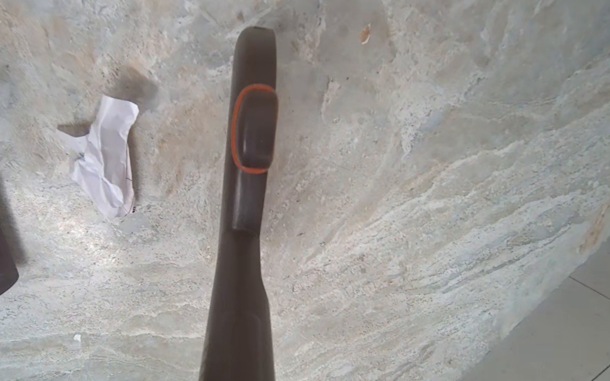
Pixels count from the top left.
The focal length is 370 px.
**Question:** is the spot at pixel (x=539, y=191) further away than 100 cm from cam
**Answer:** no

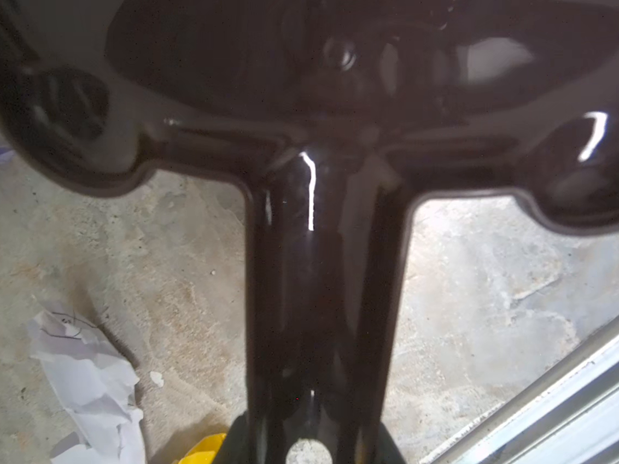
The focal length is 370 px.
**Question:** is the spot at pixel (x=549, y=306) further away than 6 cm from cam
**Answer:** yes

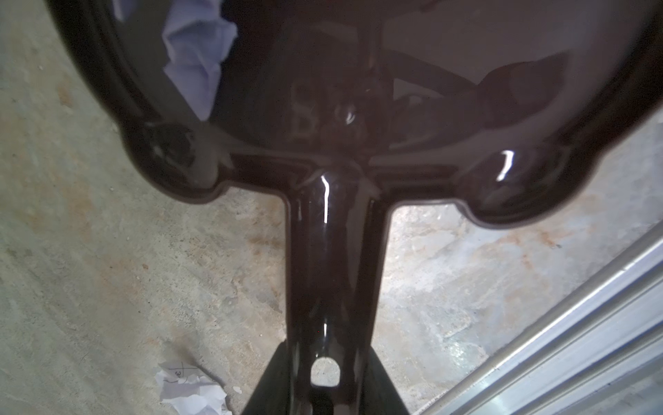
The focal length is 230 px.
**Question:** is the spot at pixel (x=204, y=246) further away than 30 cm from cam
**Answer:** no

